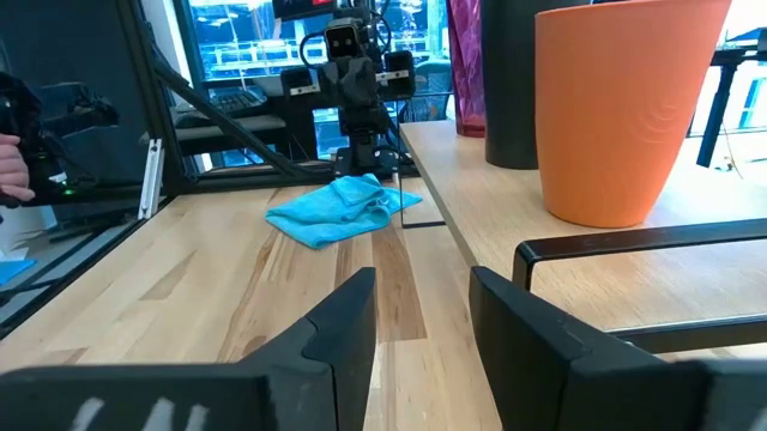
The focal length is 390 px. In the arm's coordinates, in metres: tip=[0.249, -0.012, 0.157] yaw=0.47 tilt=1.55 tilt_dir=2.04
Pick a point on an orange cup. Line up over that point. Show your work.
Orange cup: at (624, 53)
Where the gripper would land: below the picture
Offset right in the picture ≈ 0.087 m
Offset up in the picture ≈ 0.077 m
Picture right, in the arm's axes = (cos(yaw), sin(yaw)) = (cos(0.47), sin(0.47)) = (0.892, 0.453)
Picture up, in the arm's axes = (-sin(yaw), cos(yaw)) = (-0.453, 0.892)
Move = offset right × picture right + offset up × picture up = 0.087 × (0.892, 0.453) + 0.077 × (-0.453, 0.892) = (0.043, 0.108) m
New position = tip + move = (0.249, -0.012) + (0.043, 0.108) = (0.292, 0.096) m
Length of the move = √(0.043² + 0.108²) = 0.116 m
Lined up to begin with (within 0.02 m)? 0.116 ≥ 0.02, so no
